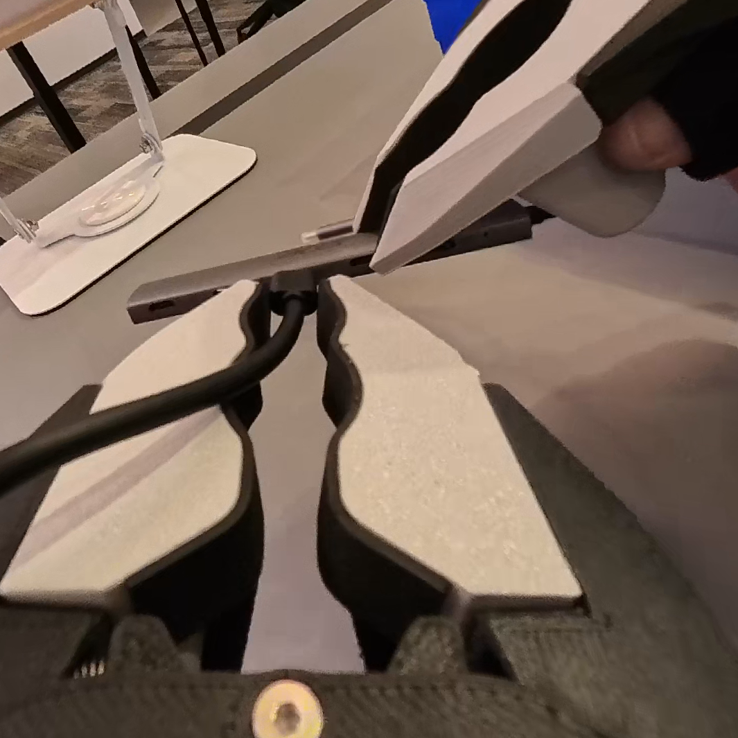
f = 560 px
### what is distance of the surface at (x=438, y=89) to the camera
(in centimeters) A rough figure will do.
16

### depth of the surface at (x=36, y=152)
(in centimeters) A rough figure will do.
304

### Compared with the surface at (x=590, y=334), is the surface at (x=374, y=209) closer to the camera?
Yep.

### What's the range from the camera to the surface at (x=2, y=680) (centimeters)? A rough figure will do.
5

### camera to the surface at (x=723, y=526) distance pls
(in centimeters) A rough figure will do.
18

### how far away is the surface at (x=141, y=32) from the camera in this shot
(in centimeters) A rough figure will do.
435

